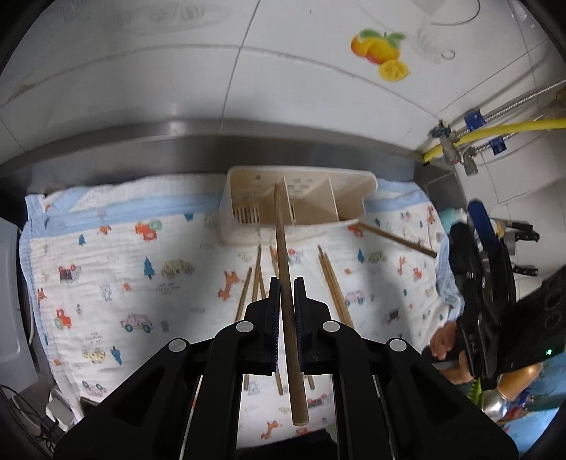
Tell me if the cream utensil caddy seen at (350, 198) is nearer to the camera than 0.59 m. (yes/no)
yes
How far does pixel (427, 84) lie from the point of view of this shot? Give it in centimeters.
I'd estimate 20.6 cm.
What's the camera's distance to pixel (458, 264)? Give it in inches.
Roughly 19.8 in from the viewpoint.
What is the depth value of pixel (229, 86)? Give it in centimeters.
The camera is 19.8 cm from pixel (229, 86).
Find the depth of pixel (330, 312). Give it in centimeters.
That's 36.4 cm.
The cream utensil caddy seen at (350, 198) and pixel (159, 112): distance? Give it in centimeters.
It comes to 29.3 cm.
